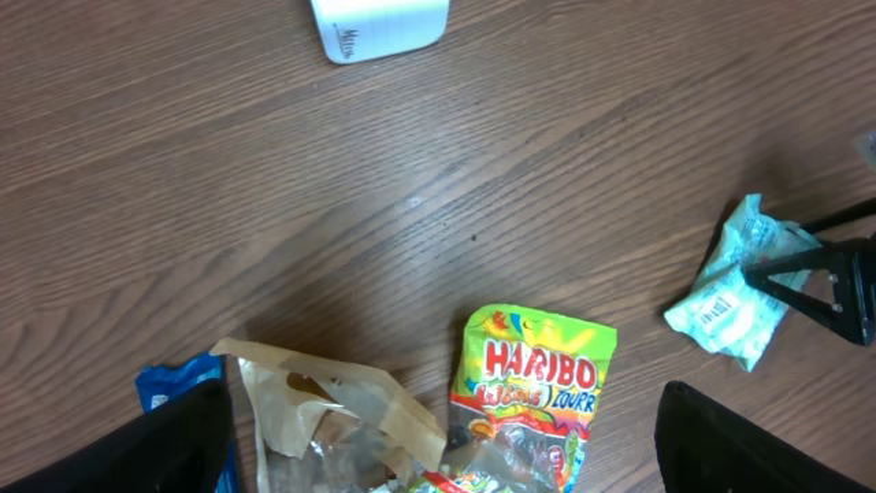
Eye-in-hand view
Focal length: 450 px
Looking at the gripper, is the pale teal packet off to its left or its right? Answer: Right.
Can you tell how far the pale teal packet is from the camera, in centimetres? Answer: About 34.4cm.
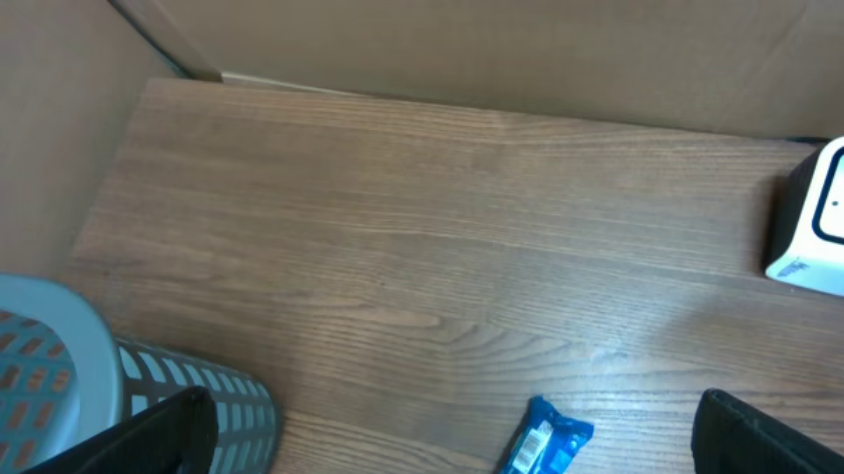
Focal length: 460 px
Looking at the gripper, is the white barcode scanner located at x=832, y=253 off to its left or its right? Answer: Right.
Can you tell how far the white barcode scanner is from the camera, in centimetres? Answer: About 38.8cm.
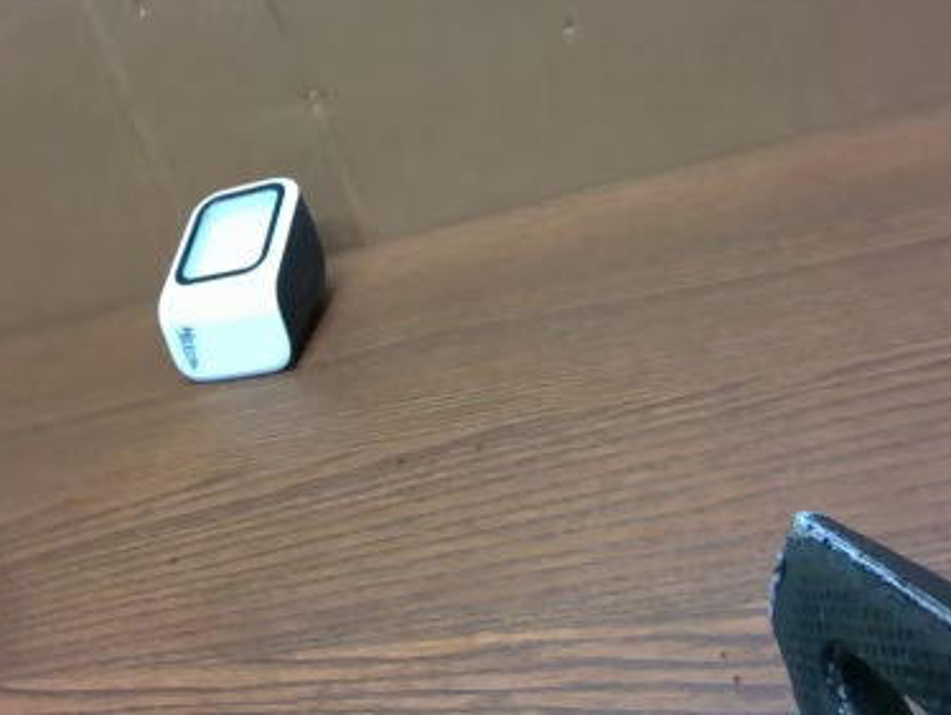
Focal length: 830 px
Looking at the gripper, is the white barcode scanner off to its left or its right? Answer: Left.
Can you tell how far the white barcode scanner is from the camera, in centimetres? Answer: About 51.5cm.
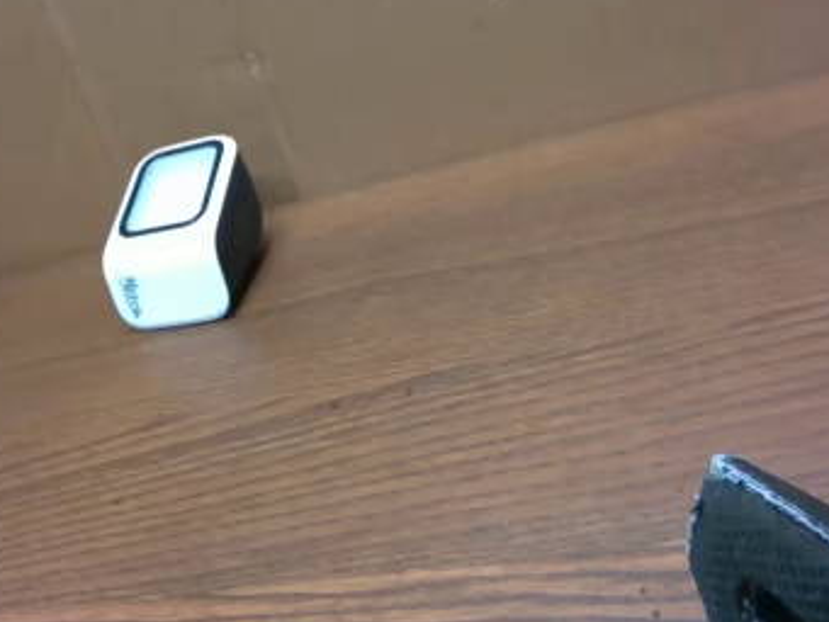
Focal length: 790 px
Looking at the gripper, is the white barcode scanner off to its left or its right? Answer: Left.
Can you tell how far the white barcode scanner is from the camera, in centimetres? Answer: About 51.4cm.
